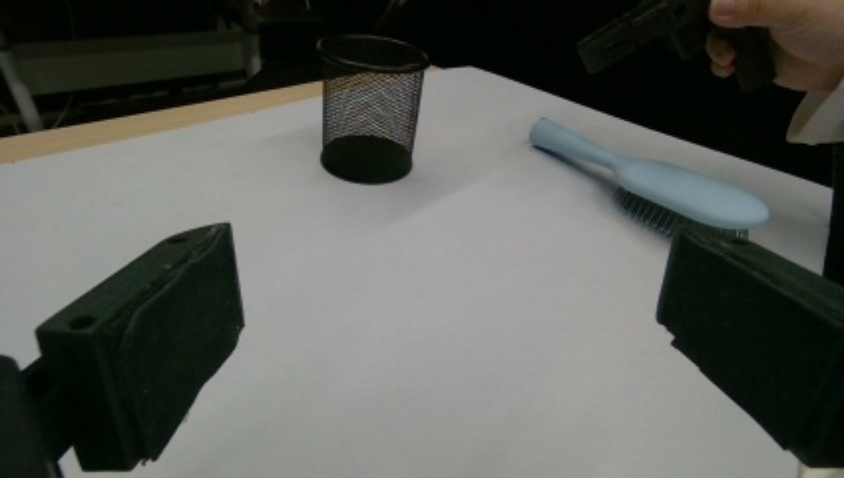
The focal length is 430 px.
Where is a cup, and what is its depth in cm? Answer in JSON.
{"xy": [371, 70], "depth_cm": 30.5}
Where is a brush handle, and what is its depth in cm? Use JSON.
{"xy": [552, 138], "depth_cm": 44.6}
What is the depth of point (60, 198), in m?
0.300
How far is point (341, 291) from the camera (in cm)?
26.2
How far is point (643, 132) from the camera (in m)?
0.558
